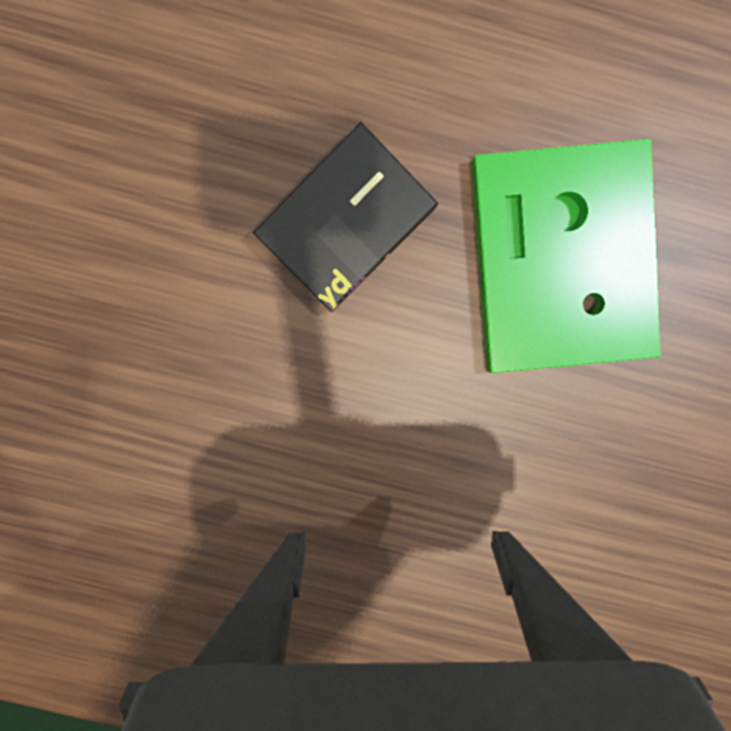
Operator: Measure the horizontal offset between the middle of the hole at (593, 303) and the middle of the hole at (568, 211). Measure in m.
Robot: 0.037
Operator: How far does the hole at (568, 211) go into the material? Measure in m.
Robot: 0.008
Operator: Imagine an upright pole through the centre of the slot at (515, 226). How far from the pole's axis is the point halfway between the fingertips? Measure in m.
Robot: 0.113
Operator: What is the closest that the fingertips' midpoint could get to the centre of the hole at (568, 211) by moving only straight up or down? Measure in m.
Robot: 0.128
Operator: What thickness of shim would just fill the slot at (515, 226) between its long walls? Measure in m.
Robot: 0.006
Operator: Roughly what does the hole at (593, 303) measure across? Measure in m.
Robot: 0.009
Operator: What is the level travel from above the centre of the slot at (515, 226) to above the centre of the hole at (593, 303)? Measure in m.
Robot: 0.043
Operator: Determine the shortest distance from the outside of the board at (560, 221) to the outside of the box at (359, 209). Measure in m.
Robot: 0.016
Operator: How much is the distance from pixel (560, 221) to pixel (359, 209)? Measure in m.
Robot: 0.081
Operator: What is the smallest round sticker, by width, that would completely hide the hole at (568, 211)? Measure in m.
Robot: 0.015
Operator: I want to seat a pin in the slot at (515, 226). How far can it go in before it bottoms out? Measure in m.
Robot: 0.005
